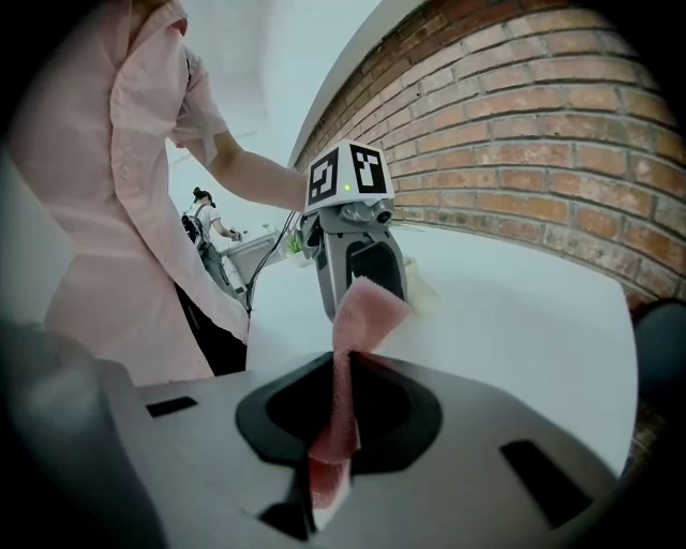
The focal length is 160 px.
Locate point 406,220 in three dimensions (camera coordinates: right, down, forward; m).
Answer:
(0.256, -0.204, 0.618)

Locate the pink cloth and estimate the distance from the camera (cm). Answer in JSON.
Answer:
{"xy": [354, 322], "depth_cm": 11.2}

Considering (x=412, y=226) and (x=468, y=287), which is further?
(x=412, y=226)

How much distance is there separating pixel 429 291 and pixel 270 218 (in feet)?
7.515

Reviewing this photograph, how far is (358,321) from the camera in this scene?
0.376ft

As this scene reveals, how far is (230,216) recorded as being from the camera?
1846 millimetres

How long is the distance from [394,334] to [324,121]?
1.231 m

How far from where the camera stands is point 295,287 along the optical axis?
364mm

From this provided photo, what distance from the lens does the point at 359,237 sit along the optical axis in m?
0.178

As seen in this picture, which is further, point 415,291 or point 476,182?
point 476,182

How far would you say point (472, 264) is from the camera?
0.887 feet

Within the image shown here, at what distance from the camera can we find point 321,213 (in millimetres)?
153

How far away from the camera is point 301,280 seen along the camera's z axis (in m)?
0.389

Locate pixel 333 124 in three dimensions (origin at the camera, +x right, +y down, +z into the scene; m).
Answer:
(-0.057, -0.851, 0.755)

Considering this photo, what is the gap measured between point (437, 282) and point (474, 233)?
27.8cm

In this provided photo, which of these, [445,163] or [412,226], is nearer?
[445,163]

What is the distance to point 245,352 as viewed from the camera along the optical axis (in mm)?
218

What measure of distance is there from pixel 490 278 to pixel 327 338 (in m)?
0.284
